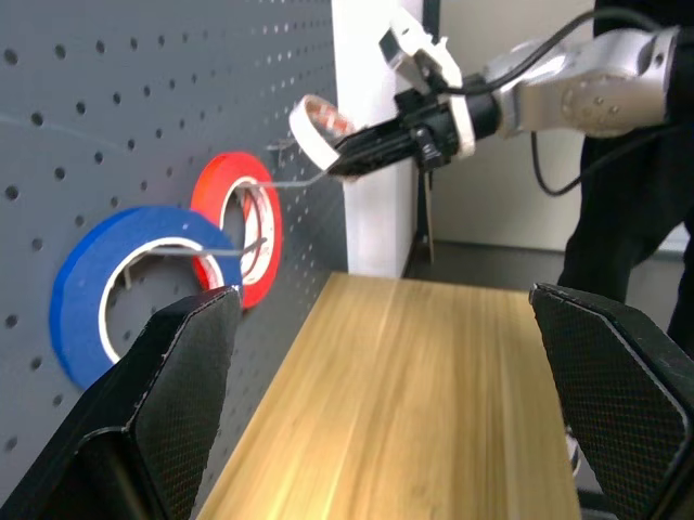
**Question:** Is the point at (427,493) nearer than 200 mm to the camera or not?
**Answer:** No.

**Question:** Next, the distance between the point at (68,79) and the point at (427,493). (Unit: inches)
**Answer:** Just about 14.3 in.

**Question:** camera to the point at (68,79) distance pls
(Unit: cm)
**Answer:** 20.0 cm from the camera.

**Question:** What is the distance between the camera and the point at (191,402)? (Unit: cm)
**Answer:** 7.4 cm, roughly.

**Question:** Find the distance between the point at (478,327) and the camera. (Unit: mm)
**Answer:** Close to 507 mm.

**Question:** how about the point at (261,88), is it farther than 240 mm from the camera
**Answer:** Yes.

